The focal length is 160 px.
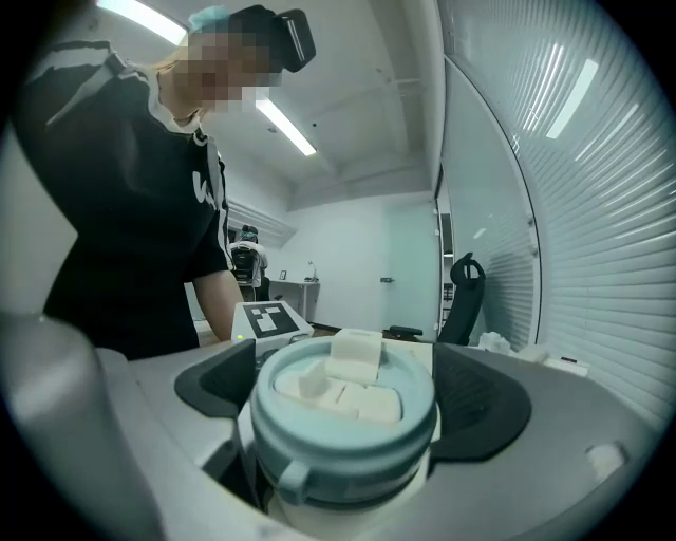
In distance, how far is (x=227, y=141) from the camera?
84.54 inches

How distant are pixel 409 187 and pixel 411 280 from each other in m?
1.564

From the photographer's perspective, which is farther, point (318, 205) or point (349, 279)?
point (318, 205)

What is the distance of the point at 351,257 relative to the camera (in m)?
2.824

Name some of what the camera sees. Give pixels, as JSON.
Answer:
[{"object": "pale blue lid", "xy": [344, 439]}]

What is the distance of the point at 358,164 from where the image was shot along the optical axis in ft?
9.590

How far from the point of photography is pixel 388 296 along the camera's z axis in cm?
244.6

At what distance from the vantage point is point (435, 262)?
2.130m

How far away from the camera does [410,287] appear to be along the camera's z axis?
2.287 metres

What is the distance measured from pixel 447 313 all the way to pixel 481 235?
169.9 centimetres

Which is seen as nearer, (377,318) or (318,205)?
(377,318)

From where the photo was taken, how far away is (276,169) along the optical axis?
10.527ft

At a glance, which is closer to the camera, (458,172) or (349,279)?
(458,172)

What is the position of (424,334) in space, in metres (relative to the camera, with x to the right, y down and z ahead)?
(1.287, 1.006, 2.140)

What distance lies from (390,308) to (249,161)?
12.765 feet

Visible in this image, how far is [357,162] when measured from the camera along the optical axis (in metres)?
2.939

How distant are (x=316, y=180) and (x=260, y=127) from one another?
1.640 meters

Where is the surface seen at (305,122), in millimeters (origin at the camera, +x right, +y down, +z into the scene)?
(-553, -2432, 2068)
